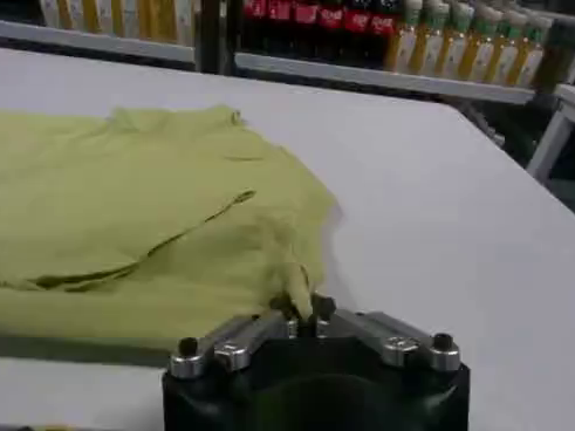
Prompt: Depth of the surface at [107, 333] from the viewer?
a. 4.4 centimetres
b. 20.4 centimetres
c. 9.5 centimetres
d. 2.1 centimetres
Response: b

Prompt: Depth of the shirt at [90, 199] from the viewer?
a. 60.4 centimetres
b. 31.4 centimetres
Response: b

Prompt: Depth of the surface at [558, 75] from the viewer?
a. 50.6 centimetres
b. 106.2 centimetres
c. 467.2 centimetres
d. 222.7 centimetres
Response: b

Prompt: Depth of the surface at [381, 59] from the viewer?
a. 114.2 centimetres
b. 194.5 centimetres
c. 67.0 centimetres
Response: a

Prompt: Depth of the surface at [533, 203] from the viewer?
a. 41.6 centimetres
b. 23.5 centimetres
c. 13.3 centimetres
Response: a

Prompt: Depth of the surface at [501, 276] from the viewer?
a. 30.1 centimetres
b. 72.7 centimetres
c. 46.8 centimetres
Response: a

